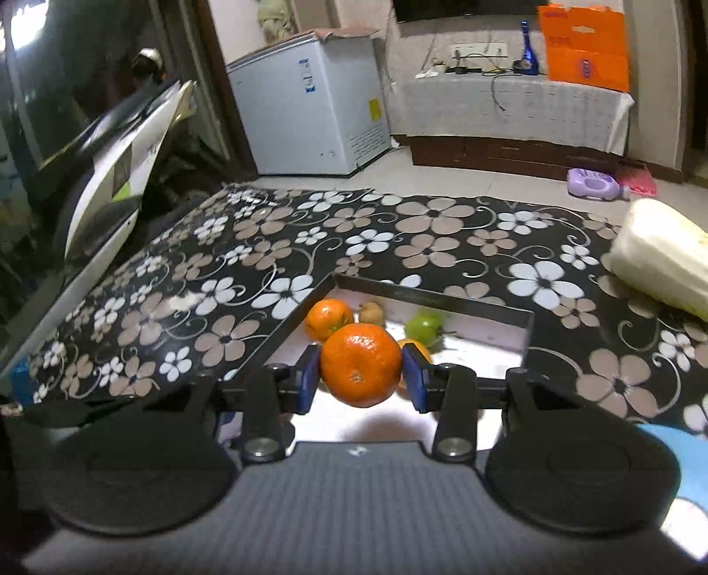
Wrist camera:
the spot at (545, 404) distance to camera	7.1 centimetres
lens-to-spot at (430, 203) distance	44.9 centimetres
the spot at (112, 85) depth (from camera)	149.9 centimetres
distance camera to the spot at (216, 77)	179.2 centimetres
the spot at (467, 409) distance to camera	6.9 centimetres
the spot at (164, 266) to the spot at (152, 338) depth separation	14.0 centimetres
